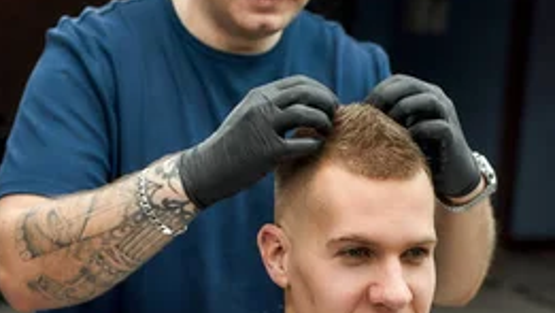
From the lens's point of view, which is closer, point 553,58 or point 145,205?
point 145,205

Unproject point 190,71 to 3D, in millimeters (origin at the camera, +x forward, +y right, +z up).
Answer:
(1265, -101, 98)

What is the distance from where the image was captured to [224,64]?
1.27 meters

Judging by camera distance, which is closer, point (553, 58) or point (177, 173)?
point (177, 173)

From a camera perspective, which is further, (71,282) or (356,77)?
(356,77)

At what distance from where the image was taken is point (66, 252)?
3.69ft

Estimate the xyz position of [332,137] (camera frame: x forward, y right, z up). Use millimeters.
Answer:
(1142, 58, 20)

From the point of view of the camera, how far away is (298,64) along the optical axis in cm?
131

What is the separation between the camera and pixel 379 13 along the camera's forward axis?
736cm

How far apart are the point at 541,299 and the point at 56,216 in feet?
17.1

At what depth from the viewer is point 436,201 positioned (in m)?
1.20

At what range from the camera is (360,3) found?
23.9 ft

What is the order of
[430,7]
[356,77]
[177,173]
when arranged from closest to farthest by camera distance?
[177,173] < [356,77] < [430,7]

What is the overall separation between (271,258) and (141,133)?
0.68 feet

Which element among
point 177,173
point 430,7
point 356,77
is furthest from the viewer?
point 430,7

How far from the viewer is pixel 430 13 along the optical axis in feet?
24.2

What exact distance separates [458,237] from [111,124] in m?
0.42

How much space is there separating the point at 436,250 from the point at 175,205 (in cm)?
34

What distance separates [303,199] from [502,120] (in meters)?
6.59

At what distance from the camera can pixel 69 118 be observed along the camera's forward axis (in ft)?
3.96

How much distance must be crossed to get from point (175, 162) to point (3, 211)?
23cm

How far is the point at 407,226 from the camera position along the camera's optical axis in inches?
44.5

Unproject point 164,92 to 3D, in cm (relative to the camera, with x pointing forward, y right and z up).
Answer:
(125, -13, 7)
